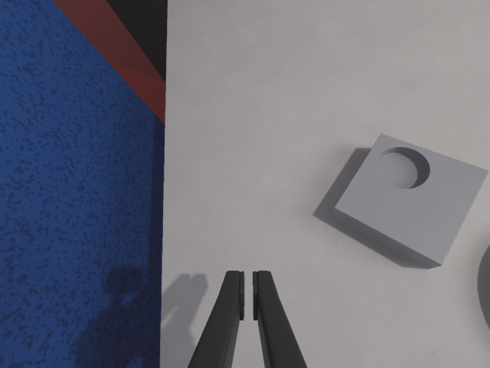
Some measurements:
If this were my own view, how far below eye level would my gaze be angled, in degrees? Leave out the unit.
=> 60
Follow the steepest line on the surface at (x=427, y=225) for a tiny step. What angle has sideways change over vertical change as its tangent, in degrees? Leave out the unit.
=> 90
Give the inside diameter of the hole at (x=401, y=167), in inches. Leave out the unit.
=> 2
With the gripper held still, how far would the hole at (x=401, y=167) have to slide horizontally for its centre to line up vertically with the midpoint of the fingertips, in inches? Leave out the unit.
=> 6
